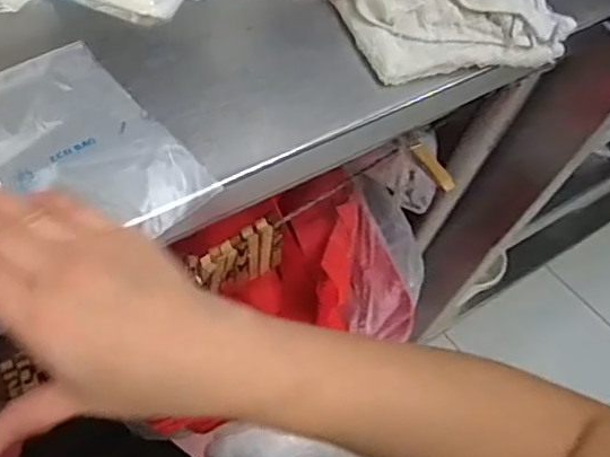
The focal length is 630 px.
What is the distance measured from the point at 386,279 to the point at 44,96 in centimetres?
43.1

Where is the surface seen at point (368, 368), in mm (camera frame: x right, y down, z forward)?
(26, 63, 325)

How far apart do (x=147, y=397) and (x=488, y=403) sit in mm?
168

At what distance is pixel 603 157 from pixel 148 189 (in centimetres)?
82.8

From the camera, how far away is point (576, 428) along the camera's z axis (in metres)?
0.38

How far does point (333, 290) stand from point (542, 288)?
98.1 centimetres

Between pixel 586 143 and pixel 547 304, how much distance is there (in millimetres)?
842

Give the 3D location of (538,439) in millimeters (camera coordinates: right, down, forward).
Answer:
(106, 97, 357)

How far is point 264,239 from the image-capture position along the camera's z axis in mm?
519

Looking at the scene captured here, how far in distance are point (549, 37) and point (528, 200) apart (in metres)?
0.38

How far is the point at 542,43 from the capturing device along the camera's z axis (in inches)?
18.56

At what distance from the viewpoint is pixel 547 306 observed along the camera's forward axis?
4.918 ft

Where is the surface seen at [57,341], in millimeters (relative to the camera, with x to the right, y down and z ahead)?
(-111, 50, 277)

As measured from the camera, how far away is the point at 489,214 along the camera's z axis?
0.89 meters

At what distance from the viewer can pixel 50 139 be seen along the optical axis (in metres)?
0.34

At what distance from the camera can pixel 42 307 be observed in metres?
0.28

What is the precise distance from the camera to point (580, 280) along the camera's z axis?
1667 mm

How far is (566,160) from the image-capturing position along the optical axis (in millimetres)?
747
